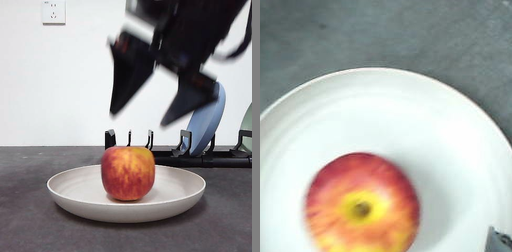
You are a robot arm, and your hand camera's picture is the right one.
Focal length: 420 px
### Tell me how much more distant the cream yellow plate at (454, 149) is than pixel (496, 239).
around 16.8 cm

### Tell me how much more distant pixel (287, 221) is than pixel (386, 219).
around 5.7 cm

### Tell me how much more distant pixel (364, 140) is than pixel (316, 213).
around 6.9 cm

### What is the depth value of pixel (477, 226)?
around 28.0 cm

